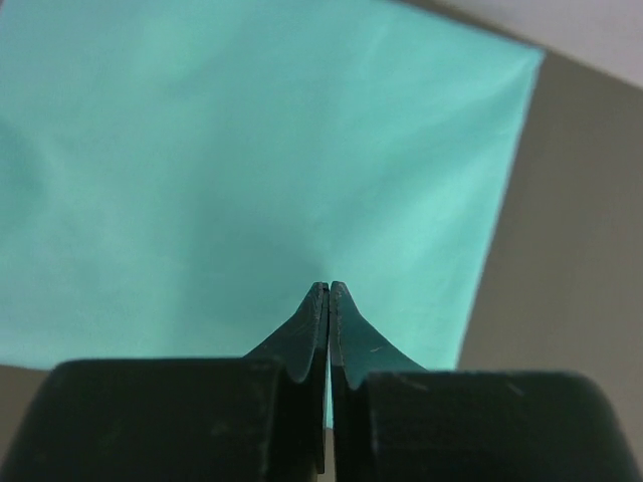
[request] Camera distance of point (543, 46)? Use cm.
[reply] 22.0 cm
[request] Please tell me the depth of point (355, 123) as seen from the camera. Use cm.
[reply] 18.7 cm
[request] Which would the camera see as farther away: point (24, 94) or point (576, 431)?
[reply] point (24, 94)
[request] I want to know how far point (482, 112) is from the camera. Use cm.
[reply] 19.1 cm
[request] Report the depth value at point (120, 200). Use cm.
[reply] 17.4 cm
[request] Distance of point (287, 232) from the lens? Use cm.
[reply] 18.4 cm
